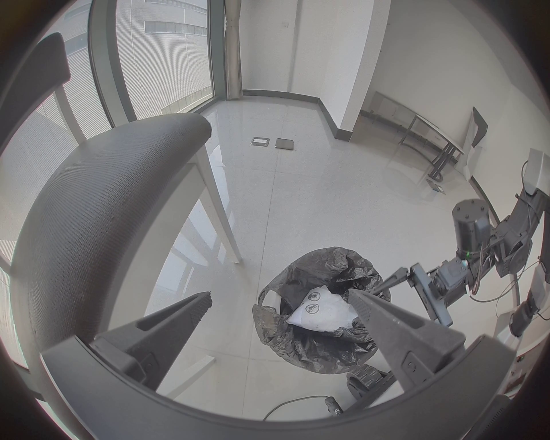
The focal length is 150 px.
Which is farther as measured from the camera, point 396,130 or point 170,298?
point 396,130

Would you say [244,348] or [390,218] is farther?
[390,218]

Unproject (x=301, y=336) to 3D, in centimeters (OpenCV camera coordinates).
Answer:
(4.8, 20.2, 21.7)

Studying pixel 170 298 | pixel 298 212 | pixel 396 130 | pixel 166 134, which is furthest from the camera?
pixel 396 130

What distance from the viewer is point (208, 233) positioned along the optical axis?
541 mm

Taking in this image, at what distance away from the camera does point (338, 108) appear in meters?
1.03

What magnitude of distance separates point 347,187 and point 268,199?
1.456 feet

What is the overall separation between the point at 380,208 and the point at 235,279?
2.545 ft

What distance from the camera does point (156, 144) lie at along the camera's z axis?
0.310ft

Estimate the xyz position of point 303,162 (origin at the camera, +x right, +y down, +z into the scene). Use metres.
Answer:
(0.174, -0.344, 0.835)

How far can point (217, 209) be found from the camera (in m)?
0.26

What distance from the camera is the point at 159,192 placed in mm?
87

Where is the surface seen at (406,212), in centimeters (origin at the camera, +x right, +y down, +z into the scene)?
(79.2, -5.2, 70.2)

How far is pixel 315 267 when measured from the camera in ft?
0.89

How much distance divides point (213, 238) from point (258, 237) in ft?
0.56

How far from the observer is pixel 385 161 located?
997mm

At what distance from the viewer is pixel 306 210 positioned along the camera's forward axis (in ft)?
2.09

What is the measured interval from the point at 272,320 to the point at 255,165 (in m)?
0.75

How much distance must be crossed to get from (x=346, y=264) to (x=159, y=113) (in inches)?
59.06

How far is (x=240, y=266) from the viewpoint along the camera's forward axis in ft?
1.58

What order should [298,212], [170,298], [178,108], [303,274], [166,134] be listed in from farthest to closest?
1. [178,108]
2. [298,212]
3. [170,298]
4. [303,274]
5. [166,134]

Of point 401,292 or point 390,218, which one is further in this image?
point 390,218

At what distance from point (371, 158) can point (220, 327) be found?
1377 mm
